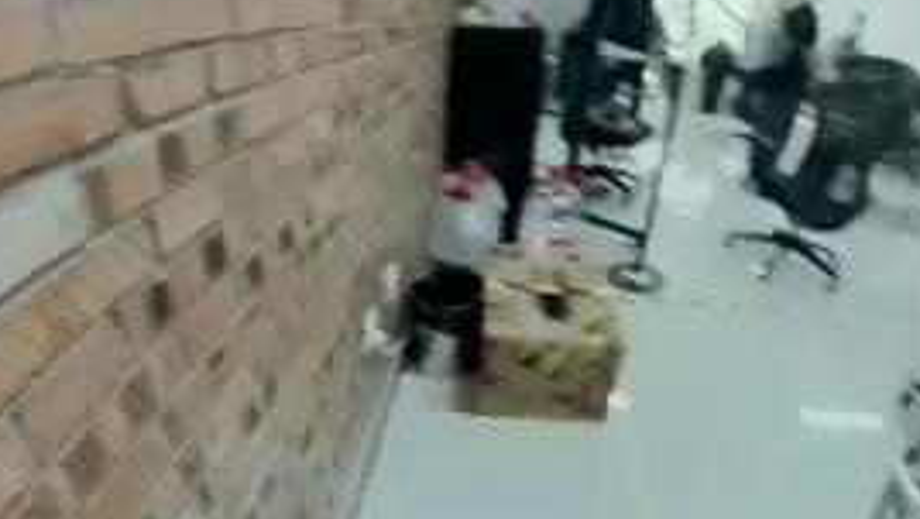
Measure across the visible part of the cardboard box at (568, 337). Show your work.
Actual size ≈ 39.2 cm
Opposite edges: (485, 332), (622, 341)
Apparent size = sqrt((622 - 485)^2 + (341 - 332)^2) = 137 px
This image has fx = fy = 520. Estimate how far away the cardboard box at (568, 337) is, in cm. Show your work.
Depth = focal length * actual size / apparent size = 520 * 39.2 / 137 = 148.8 cm
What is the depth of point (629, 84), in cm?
269.3
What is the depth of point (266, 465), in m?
0.724
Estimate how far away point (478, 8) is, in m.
2.185
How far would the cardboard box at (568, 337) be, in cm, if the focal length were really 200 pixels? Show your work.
Depth = focal length * actual size / apparent size = 200 * 39.2 / 137 = 57.2 cm
